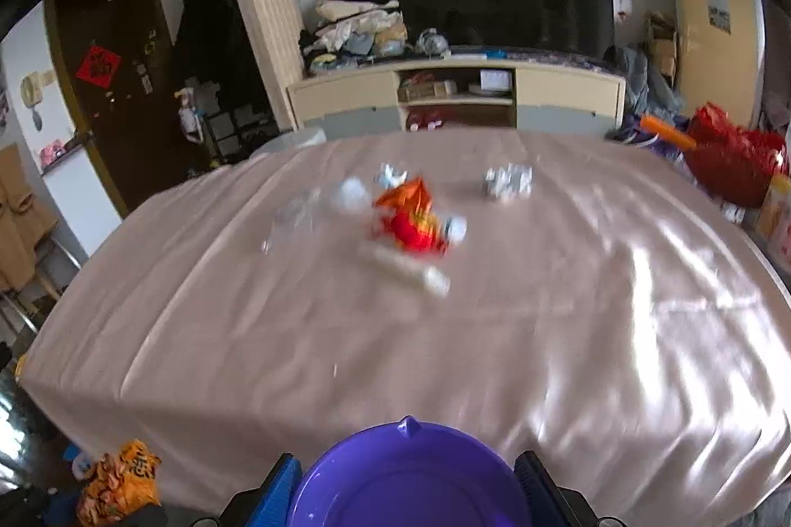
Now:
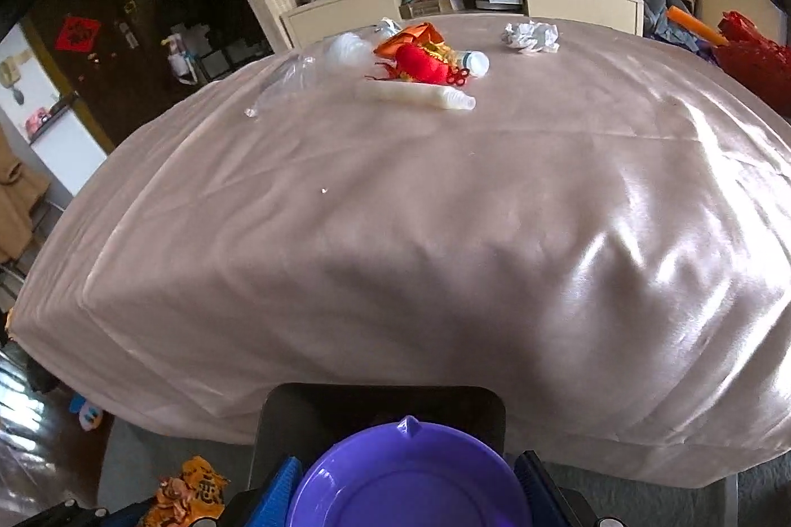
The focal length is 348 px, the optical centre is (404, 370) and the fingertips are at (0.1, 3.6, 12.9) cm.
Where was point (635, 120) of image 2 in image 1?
[578, 290]
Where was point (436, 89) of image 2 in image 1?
[421, 269]
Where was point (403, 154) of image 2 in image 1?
[393, 343]
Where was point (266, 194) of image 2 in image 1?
[291, 361]
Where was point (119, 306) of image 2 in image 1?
[159, 415]
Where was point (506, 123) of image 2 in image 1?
[472, 311]
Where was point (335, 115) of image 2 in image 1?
[340, 275]
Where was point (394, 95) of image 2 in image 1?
[387, 266]
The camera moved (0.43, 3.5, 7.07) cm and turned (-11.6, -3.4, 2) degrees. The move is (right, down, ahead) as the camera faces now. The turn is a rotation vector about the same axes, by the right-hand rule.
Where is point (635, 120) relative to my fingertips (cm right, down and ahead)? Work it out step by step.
In image 1: (578, 290)
Lens distortion: too large to triangulate
Depth by eye ≈ 11.8 cm
Right of the camera ≈ 12.3 cm
Down from the camera ≈ -13.4 cm
From the fingertips = (right, down, depth) − fingertips = (12.3, -13.4, 11.8) − (0.1, 3.6, 12.9) = (12.2, -17.0, -1.1) cm
Would the fingertips close on that exact spot? no
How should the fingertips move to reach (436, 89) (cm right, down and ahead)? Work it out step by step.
In image 1: (421, 269)
Lens distortion: too large to triangulate
Depth by eye ≈ 14.1 cm
Right of the camera ≈ 1.7 cm
Down from the camera ≈ -15.1 cm
From the fingertips = (right, down, depth) − fingertips = (1.7, -15.1, 14.1) − (0.1, 3.6, 12.9) = (1.6, -18.7, 1.2) cm
Would the fingertips close on that exact spot? no
